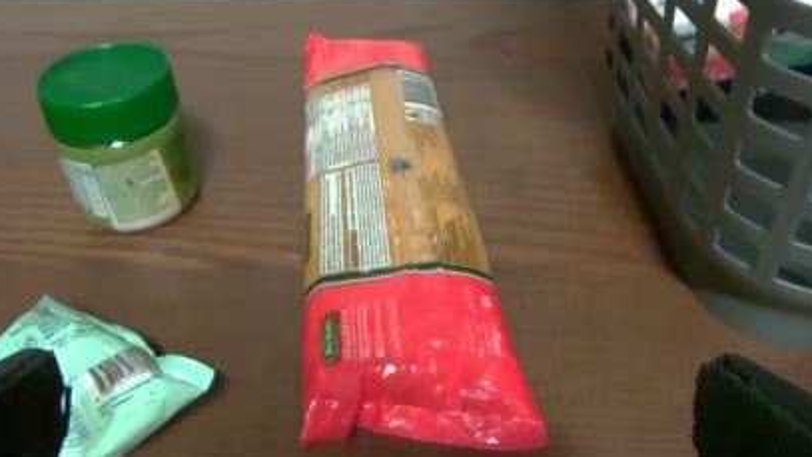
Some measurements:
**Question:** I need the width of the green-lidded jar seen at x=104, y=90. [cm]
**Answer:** Around 6.1 centimeters, I'd say.

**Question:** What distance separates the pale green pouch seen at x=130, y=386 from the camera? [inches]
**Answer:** The pale green pouch seen at x=130, y=386 sits about 9.5 inches away.

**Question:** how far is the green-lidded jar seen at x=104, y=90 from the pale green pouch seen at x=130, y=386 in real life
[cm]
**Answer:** About 14.6 centimeters, straight-line.

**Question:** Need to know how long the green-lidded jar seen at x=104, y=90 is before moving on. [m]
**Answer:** I'd guess 0.099 meters.

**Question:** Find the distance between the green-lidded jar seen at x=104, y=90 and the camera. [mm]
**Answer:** I'd say 316 millimeters.

